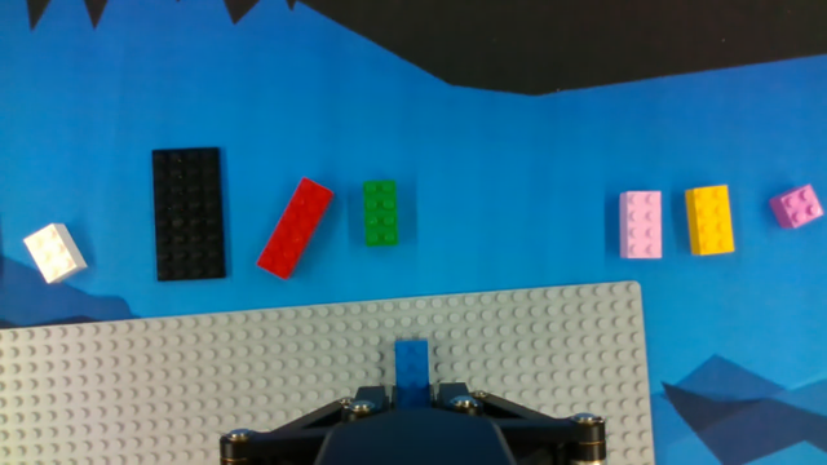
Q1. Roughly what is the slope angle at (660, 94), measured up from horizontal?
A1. 0 deg

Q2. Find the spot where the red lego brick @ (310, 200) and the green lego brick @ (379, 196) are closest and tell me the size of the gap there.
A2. 1.5 centimeters

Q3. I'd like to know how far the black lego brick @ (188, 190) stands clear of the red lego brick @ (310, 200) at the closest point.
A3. 1.8 centimeters

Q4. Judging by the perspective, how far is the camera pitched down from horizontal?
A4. 88 deg

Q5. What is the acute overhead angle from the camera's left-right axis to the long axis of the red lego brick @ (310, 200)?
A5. 63 deg

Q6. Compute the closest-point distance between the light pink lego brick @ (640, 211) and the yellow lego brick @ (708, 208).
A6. 1.4 centimeters

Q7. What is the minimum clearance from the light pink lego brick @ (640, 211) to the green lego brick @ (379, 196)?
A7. 10.9 centimeters

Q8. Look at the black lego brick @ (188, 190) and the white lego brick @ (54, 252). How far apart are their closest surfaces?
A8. 3.4 centimeters

